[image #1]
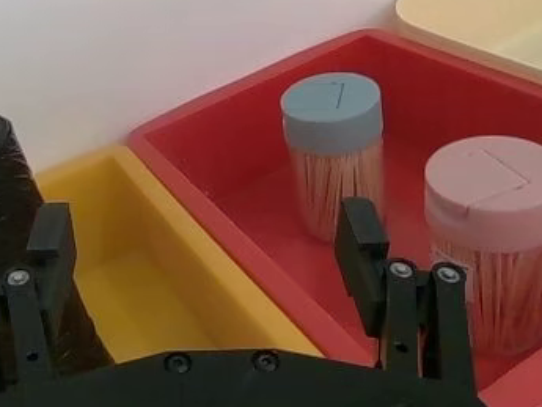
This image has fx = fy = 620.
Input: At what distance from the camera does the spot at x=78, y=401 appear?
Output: 10.6 cm
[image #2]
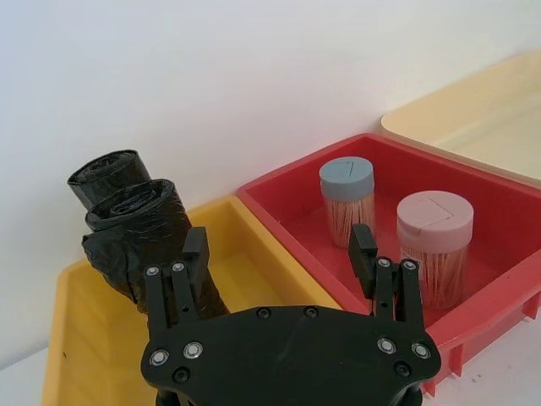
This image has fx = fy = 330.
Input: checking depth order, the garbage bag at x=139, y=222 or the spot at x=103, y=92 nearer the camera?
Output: the garbage bag at x=139, y=222
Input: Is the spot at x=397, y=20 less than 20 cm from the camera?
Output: no
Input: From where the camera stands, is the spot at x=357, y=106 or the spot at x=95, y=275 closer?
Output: the spot at x=95, y=275
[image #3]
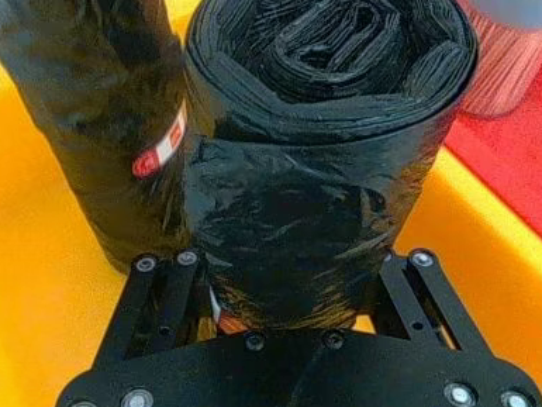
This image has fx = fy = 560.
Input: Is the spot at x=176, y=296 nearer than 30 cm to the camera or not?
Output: yes
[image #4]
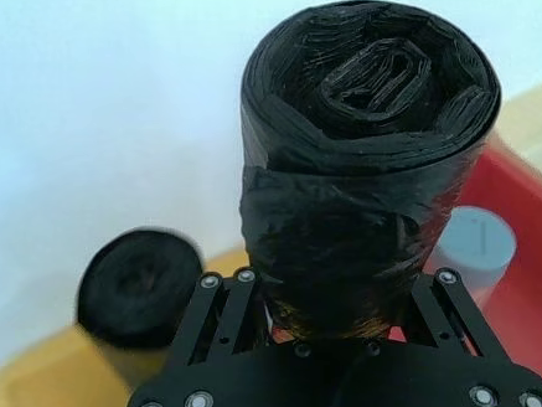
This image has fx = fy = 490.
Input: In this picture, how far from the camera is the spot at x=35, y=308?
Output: 26.4 cm
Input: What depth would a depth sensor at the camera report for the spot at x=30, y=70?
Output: 18.6 cm
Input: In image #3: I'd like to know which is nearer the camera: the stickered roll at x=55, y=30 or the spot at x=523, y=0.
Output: the stickered roll at x=55, y=30
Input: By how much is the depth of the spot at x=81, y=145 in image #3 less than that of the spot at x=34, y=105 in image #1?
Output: 15.0 cm
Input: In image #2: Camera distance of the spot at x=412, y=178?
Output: 35.5 cm
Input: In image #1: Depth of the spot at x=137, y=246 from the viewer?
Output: 37.1 cm
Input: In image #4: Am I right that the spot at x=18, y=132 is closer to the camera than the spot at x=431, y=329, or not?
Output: no
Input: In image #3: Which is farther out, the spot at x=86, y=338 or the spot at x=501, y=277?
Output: the spot at x=86, y=338
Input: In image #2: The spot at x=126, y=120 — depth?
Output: 28.8 cm
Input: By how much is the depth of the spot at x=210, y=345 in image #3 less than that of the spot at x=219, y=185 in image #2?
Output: 23.2 cm
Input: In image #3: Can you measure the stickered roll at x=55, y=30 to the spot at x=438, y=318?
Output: 11.6 cm
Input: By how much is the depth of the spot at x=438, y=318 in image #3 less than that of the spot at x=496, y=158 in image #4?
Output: 22.4 cm
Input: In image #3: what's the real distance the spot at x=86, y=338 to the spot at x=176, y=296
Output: 10.6 cm
